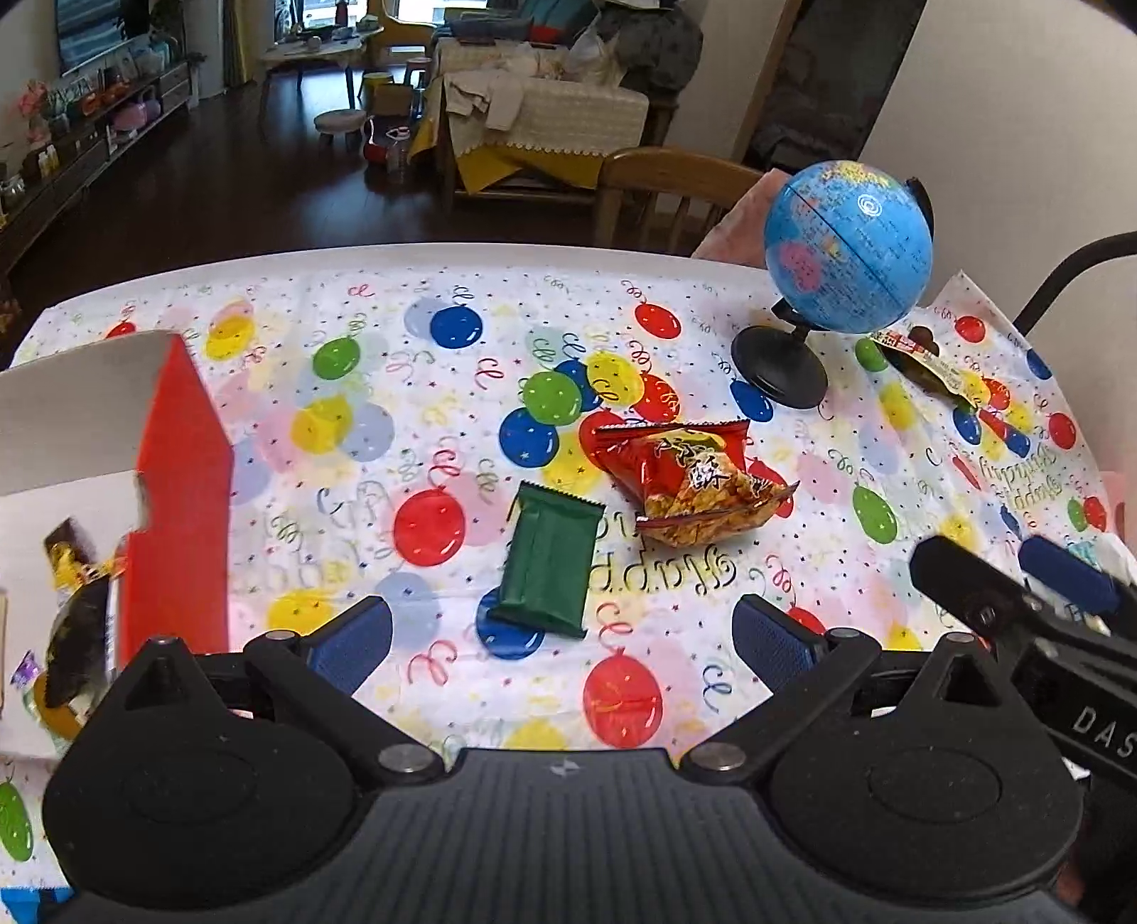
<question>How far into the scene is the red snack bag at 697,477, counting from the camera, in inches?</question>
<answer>11.1 inches.</answer>
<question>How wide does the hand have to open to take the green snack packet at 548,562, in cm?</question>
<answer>4.8 centimetres.</answer>
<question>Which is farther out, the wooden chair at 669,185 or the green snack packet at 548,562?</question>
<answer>The wooden chair.</answer>
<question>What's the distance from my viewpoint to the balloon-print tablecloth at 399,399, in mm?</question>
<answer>351 millimetres.</answer>
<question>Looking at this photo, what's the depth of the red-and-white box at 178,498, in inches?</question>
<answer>8.1 inches.</answer>
